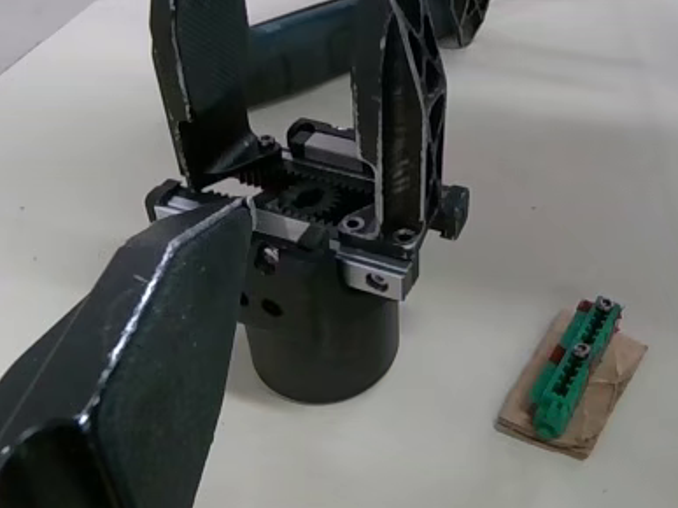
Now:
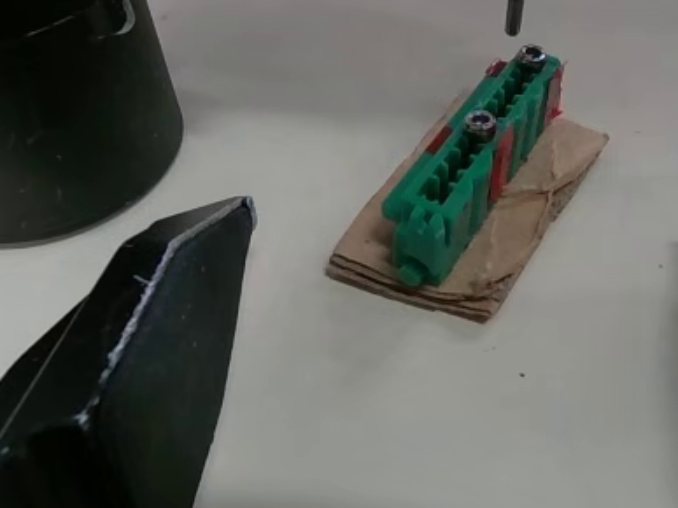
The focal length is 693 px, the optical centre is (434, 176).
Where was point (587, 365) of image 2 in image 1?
[638, 486]
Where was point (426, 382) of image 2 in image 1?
[557, 492]
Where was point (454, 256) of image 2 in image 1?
[566, 422]
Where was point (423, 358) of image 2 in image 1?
[553, 478]
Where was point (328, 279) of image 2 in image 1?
[496, 431]
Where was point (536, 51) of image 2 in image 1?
[608, 301]
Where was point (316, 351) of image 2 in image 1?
[498, 472]
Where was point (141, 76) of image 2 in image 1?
[395, 312]
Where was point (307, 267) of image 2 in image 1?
[486, 424]
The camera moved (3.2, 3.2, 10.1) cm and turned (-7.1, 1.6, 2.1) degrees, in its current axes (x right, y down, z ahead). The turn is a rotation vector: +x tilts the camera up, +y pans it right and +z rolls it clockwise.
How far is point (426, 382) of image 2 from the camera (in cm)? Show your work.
Same point in image 1: (557, 492)
Lens distortion: small
Without the rotation = (557, 492) rotated by (7.1, -1.6, -2.1) degrees = (541, 388)
Disparity in x = 541 - 426 = 115 px
Pixels from centre = 541 - 434 = 107 px
Depth = (focal length · move right - pixels from centre · move ahead) / disparity = (693 · 3.2 - 107 · 10.1) / 115 = (2217.6 - 1080.7) / 115 = 1136.9 / 115 = 9.9 cm
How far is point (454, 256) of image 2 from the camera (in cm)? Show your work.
Same point in image 1: (566, 422)
Lens distortion: small
Without the rotation = (566, 422) rotated by (7.1, -1.6, -2.1) degrees = (549, 324)
Disparity in x = 549 - 454 = 95 px
Pixels from centre = 549 - 434 = 115 px
Depth = (focal length · move right - pixels from centre · move ahead) / disparity = (693 · 3.2 - 115 · 10.1) / 95 = (2217.6 - 1161.5) / 95 = 1056.1 / 95 = 11.1 cm
